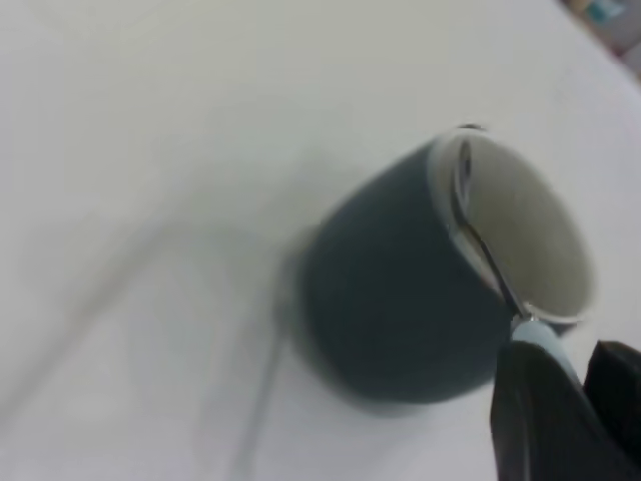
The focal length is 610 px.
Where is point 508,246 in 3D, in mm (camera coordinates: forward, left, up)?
(236, -69, 0)

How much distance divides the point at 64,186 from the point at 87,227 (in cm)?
1.8

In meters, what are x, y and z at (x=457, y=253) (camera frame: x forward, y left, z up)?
(0.196, -0.041, -0.002)

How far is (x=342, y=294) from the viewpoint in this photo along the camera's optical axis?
23.2cm

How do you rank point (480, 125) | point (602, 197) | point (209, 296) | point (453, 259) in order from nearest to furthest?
1. point (453, 259)
2. point (209, 296)
3. point (480, 125)
4. point (602, 197)

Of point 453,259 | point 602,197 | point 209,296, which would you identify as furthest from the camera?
point 602,197

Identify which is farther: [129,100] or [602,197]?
[602,197]

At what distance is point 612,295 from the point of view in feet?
1.424

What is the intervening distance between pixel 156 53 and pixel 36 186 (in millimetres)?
97

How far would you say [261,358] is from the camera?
242 millimetres

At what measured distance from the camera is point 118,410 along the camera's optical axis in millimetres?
201

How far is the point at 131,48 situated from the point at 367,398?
18.7 centimetres

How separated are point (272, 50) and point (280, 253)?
12.9 cm

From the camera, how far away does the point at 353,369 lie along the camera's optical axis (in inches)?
9.83

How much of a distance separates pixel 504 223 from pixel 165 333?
0.440 ft

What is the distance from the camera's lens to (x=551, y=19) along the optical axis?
644 millimetres

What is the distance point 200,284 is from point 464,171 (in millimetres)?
110

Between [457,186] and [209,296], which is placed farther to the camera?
[209,296]

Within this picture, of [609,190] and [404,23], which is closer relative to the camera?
[404,23]

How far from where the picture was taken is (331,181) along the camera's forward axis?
316 millimetres

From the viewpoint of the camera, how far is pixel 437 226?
0.651ft

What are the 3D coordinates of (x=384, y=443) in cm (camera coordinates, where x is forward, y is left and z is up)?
(25.7, -2.4, -8.2)

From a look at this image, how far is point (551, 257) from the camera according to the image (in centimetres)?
23.5
